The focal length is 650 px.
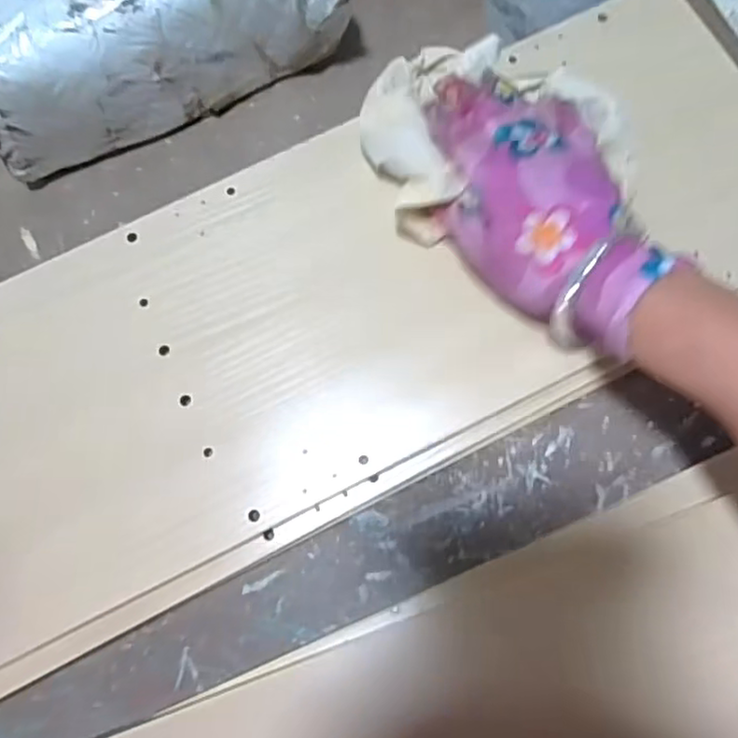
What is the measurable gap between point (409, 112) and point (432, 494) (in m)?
0.218

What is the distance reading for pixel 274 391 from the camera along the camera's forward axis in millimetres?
360

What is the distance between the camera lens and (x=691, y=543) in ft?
1.111

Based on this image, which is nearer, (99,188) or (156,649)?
(156,649)

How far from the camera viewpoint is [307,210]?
0.391 metres

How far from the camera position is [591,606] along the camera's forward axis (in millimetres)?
333

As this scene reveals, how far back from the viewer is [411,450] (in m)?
0.357

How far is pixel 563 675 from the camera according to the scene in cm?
32.5

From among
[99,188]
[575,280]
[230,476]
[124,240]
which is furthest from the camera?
[99,188]

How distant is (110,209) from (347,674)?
330mm

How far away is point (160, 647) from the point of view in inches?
14.75

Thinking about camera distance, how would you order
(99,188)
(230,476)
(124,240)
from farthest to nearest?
(99,188), (124,240), (230,476)

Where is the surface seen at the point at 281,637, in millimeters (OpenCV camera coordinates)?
(-50, 153, 372)

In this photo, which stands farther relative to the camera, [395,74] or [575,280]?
[395,74]

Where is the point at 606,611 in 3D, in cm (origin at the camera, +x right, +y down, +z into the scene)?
(12.0, 12.3, 33.1)

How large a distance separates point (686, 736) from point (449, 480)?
16.7 centimetres

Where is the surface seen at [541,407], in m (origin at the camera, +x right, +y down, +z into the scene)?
(0.098, 0.021, 0.368)

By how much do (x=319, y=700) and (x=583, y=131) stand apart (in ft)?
1.100

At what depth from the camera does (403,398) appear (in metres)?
0.363

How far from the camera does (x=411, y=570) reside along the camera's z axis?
0.377m

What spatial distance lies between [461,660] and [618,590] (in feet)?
0.288

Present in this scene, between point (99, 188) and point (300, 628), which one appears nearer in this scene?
point (300, 628)

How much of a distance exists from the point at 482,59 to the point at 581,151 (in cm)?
9.5
